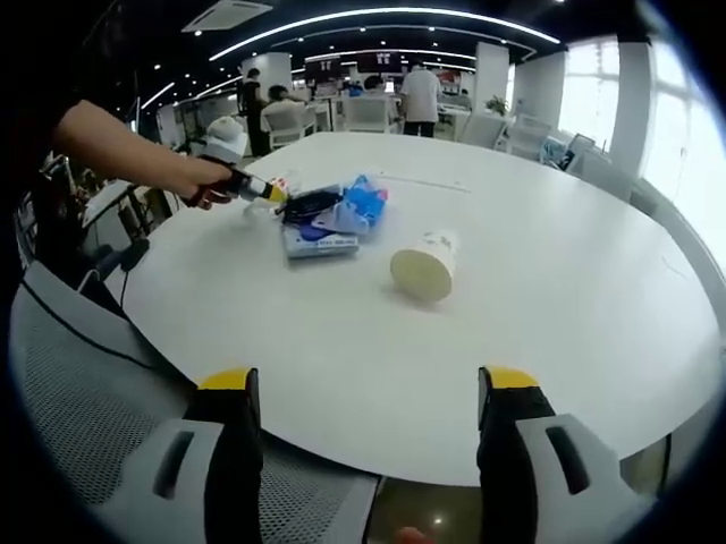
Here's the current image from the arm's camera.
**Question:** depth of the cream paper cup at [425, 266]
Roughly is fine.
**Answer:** The camera is 256 mm from the cream paper cup at [425, 266].

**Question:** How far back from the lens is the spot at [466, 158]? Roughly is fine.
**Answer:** It's 746 mm away.

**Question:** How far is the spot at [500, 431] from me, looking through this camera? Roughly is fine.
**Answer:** Around 62 mm.

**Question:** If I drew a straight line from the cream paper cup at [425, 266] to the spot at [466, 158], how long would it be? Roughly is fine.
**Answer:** Around 695 mm, point to point.

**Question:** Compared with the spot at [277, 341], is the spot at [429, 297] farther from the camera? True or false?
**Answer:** true

